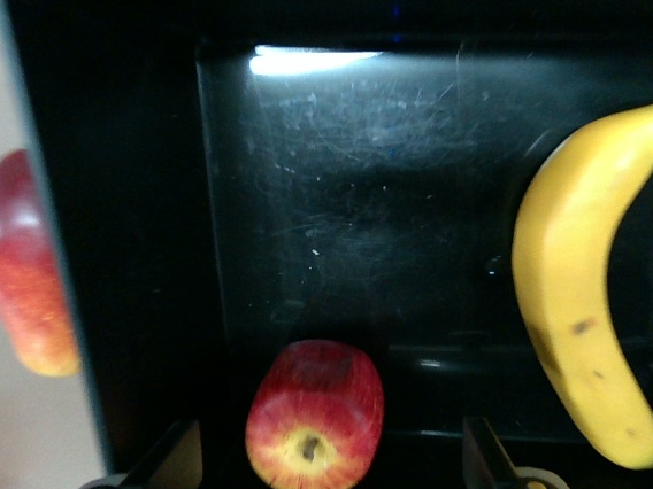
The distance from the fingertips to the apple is 3cm.
